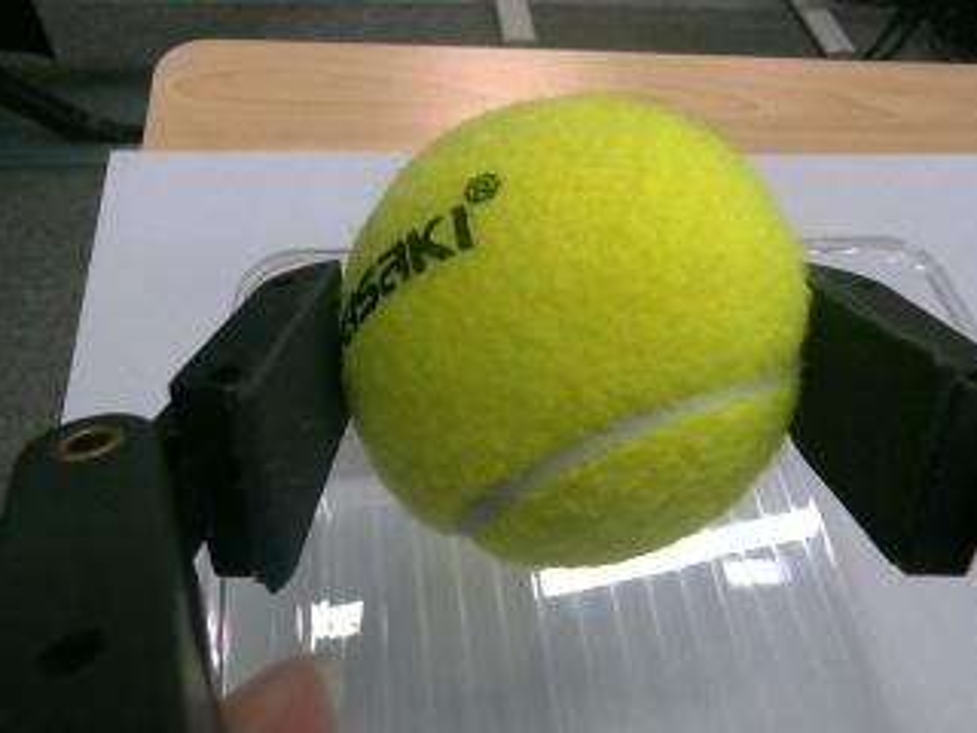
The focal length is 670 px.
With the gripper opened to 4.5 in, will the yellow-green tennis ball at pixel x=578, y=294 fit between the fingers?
Yes.
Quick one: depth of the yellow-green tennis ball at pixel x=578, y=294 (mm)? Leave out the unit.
63
